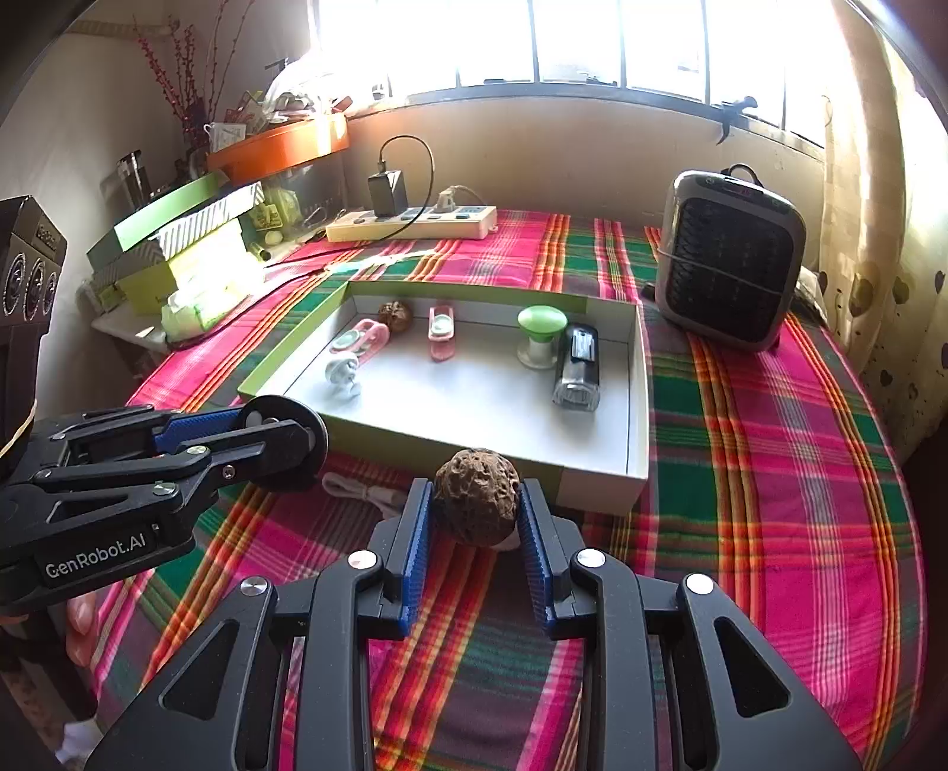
- Starting at the rough brown walnut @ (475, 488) and applying the offset to the black round disc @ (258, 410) twice, on which side of the black round disc do you land, left or right?
- Left
- Suppose the black round disc got nudged directly toward the rough brown walnut. Would it move to the left or right in the image?
- Right
- Towing the power strip and the black round disc away from the lens together, is the power strip the trailing one?
- No
- With one ping from a sonar on the camera, would it pick up the echo off the power strip before the one off the rough brown walnut?
- No
